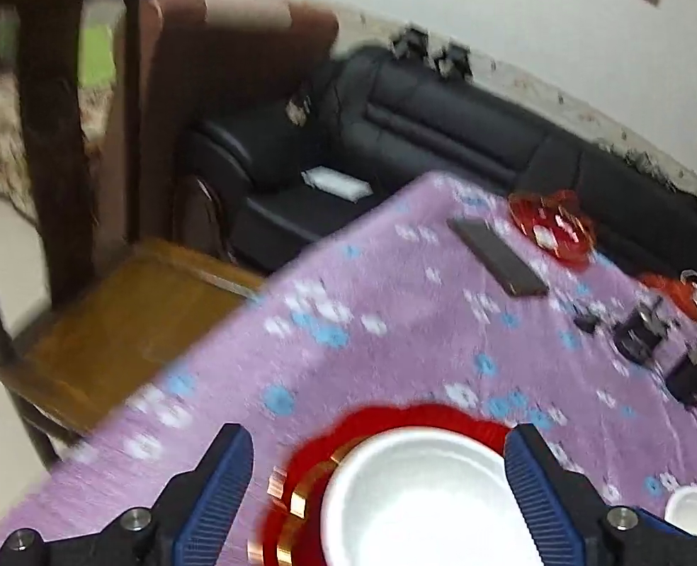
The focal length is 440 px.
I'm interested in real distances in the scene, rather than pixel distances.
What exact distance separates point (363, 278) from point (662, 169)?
1.664 meters

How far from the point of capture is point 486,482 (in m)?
0.224

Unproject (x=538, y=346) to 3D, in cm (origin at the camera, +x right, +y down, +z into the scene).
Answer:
(20.1, 6.5, 42.6)

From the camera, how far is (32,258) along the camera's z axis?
134.2cm

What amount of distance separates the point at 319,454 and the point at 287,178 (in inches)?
47.71

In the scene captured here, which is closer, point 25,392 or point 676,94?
point 25,392

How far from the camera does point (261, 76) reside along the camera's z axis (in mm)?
1384

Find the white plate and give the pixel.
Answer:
(438,542)

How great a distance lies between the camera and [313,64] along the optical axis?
5.298 feet

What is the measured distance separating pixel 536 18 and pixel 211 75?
4.010 ft

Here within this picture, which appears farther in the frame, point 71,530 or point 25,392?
point 25,392

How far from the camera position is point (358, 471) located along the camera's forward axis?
20.5 centimetres

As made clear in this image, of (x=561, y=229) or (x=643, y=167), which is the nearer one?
(x=561, y=229)

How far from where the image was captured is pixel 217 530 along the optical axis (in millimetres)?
81

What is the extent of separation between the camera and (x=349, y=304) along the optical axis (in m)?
0.374

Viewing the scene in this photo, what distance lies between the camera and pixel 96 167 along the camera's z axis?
1.200 meters

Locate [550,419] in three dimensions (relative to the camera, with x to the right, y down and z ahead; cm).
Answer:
(17.7, 11.9, 34.2)

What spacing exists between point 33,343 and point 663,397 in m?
0.884
